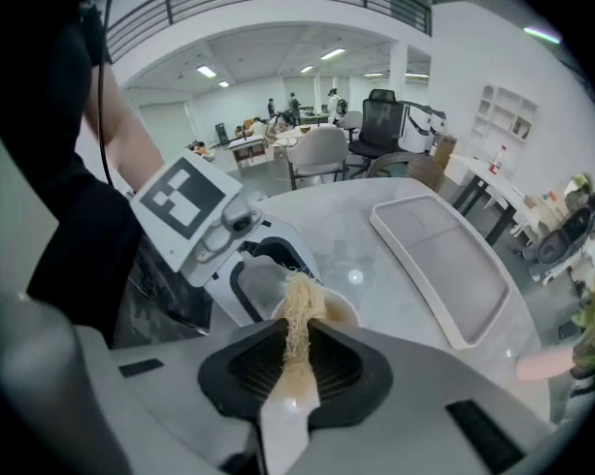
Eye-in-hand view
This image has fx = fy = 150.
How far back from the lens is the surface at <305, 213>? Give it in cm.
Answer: About 35.0 cm
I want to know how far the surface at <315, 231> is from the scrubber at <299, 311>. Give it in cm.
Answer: About 22.2 cm
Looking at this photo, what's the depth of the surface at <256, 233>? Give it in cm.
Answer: About 15.7 cm
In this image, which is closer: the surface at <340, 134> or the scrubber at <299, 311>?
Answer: The scrubber at <299, 311>
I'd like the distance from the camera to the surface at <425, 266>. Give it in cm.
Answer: About 21.0 cm
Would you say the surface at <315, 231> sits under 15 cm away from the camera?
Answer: No
